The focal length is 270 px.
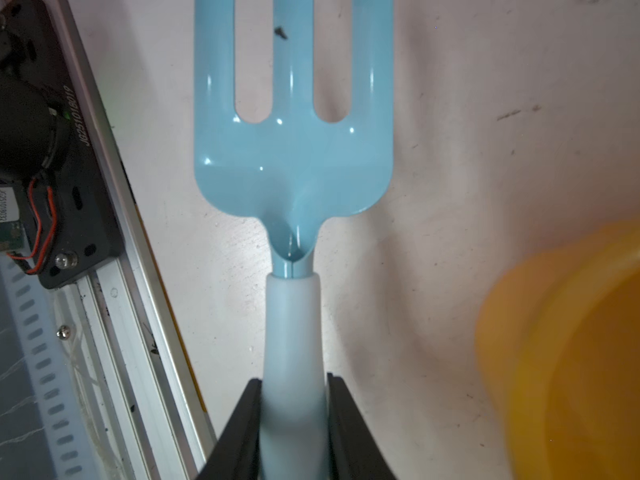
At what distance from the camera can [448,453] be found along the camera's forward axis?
137 mm

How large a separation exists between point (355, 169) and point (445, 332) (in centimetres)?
9.4

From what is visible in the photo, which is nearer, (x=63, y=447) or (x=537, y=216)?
(x=537, y=216)

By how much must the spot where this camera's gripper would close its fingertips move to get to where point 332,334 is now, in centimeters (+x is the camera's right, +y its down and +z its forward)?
(1.3, -0.2, 5.3)

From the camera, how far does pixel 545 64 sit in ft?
0.435

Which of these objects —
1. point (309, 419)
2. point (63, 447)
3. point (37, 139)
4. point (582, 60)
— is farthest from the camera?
point (63, 447)

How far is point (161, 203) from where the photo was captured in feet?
0.550

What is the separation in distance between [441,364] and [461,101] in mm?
121

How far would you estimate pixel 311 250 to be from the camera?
0.276 ft

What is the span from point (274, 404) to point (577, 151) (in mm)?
161

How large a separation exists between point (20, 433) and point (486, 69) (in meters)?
0.372

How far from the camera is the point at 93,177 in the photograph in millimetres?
168

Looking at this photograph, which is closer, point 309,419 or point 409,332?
point 309,419

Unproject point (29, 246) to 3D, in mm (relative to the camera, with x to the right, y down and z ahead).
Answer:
(-203, 4, 171)

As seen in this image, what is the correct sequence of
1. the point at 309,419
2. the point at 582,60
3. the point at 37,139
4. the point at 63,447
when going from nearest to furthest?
the point at 309,419, the point at 582,60, the point at 37,139, the point at 63,447

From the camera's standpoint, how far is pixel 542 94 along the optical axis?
0.133m

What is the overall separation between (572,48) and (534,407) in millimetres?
147

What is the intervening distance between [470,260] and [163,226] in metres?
0.179

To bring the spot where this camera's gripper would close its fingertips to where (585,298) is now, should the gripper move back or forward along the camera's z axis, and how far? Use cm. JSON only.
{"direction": "back", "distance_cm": 2.7}

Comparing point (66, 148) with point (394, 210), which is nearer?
point (394, 210)

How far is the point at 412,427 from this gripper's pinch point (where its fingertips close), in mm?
79

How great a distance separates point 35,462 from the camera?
18.0 cm

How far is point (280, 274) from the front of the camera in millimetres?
83

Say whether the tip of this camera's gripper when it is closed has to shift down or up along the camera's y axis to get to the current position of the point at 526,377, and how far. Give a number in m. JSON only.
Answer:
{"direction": "up", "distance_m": 0.019}

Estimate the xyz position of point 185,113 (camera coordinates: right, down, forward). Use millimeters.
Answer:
(-87, -75, 166)

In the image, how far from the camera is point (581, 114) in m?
0.130

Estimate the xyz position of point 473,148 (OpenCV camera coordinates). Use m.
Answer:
(0.074, -0.042, 0.137)
